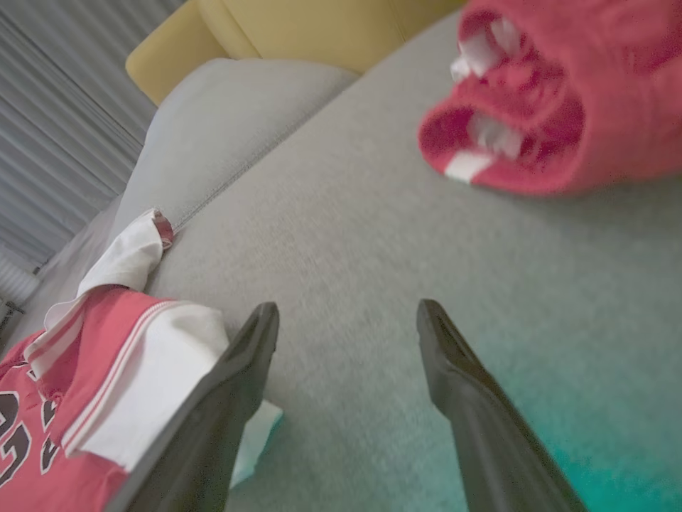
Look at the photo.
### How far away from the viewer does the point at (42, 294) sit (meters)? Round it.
About 2.50m.

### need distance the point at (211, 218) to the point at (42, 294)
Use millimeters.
Straight line: 3042mm.

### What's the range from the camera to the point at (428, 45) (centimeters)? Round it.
The camera is 30cm from the point at (428, 45).

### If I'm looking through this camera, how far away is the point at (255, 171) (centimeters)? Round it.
Approximately 32cm.

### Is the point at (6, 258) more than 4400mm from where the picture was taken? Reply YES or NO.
NO

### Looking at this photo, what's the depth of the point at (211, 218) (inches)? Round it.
About 12in from the camera.

